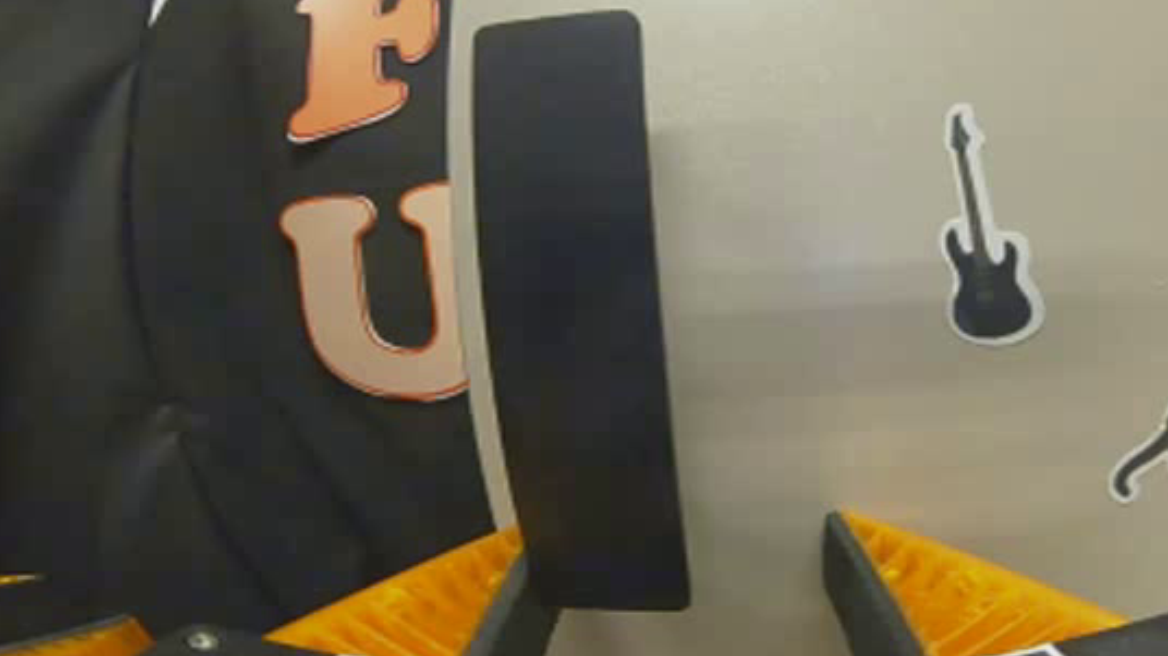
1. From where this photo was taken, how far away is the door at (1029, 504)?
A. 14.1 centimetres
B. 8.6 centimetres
A
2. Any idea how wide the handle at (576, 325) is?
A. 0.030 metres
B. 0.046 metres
A
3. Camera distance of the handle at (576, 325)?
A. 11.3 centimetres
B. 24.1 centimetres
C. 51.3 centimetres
A
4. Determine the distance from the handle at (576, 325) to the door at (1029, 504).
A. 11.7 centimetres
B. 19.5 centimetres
A
